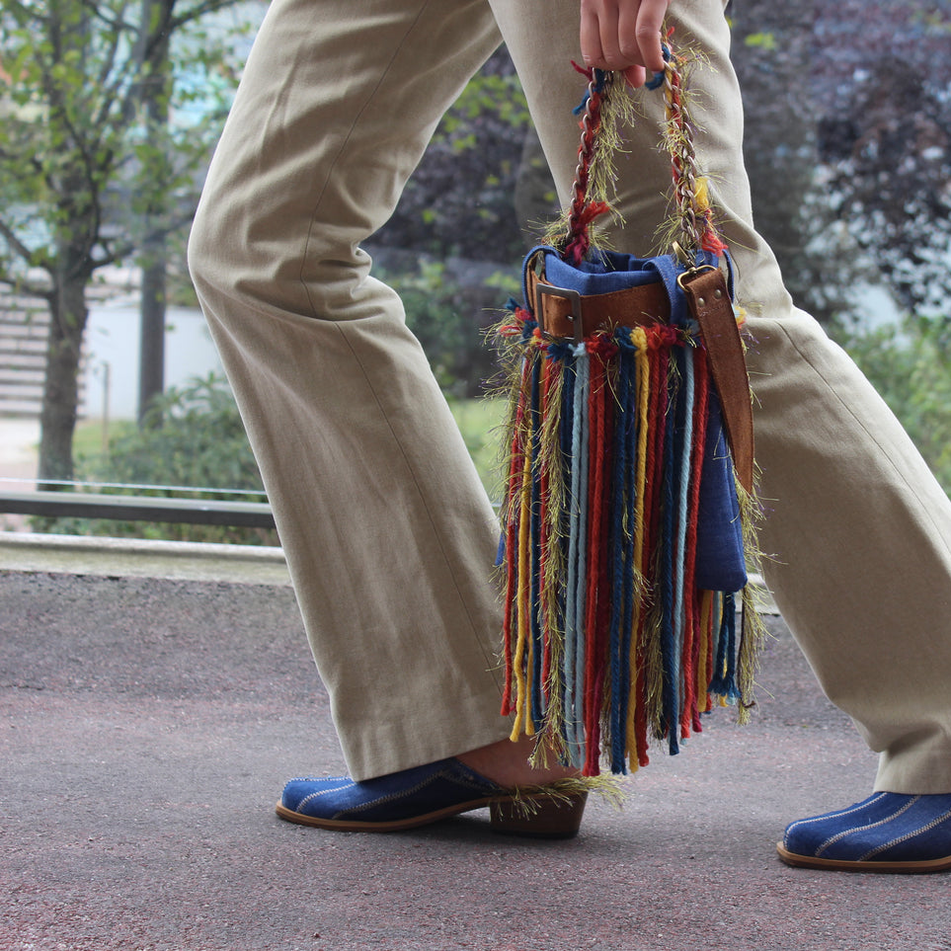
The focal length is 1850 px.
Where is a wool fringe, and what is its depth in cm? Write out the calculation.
Location: (614, 551)
Endpoints: (601, 333), (631, 770)
Apparent size = sqrt((631 - 601)^2 + (770 - 333)^2) = 438 px
Physical size: about 33.3 cm
Distance from the camera = focal length * physical size / apparent size = 1850 * 33.3 / 438 = 140.7 cm
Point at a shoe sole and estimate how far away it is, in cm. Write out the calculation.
Location: (501, 816)
Endpoints: (281, 819), (584, 810)
Apparent size = sqrt((584 - 281)^2 + (819 - 810)^2) = 303 px
Physical size: about 26.4 cm
Distance from the camera = focal length * physical size / apparent size = 1850 * 26.4 / 303 = 161.2 cm
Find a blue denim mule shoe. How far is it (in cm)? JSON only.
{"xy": [935, 830], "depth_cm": 154.7}
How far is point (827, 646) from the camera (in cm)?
155.6
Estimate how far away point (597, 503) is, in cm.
139.1
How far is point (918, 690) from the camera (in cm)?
155.0
